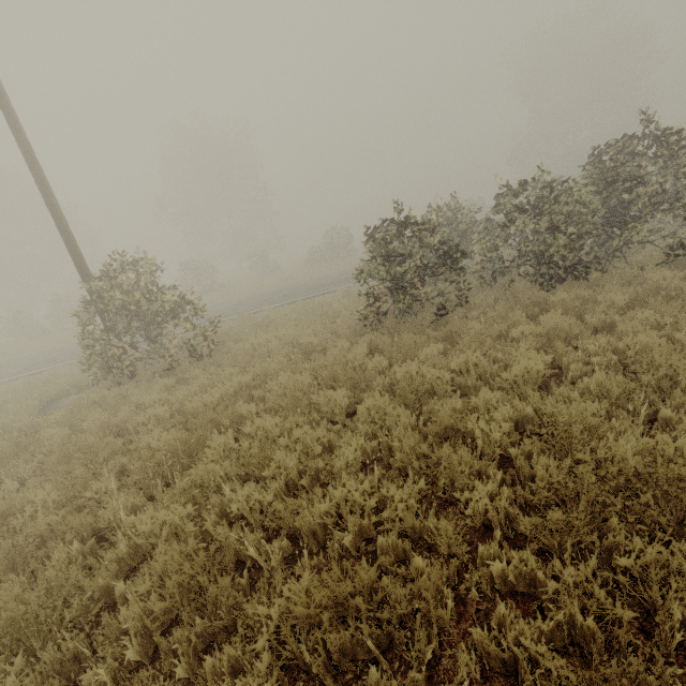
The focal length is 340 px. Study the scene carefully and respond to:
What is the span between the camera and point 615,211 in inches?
379

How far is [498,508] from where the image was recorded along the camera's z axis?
10.8 feet

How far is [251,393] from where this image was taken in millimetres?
7633

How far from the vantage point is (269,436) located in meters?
5.23

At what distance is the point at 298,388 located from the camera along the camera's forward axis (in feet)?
20.9

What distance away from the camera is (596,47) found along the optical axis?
34.5m

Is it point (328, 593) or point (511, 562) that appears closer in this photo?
point (328, 593)

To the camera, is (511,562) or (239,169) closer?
(511,562)

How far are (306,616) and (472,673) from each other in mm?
1205

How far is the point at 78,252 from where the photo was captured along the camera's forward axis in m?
8.73

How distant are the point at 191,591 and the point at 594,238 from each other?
1192 cm

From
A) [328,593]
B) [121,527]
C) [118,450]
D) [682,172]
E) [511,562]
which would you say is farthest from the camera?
[682,172]

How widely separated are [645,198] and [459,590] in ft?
29.7

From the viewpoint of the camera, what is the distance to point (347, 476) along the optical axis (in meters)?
4.00

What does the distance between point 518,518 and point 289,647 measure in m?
2.21

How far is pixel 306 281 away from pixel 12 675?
69.0ft

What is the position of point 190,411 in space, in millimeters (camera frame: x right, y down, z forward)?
(-2856, 1273, 6414)

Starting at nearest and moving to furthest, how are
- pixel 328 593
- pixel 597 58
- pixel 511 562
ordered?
pixel 328 593 < pixel 511 562 < pixel 597 58

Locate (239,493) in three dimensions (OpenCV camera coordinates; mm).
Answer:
(-1151, 1676, 3816)

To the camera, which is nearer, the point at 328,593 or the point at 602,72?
the point at 328,593
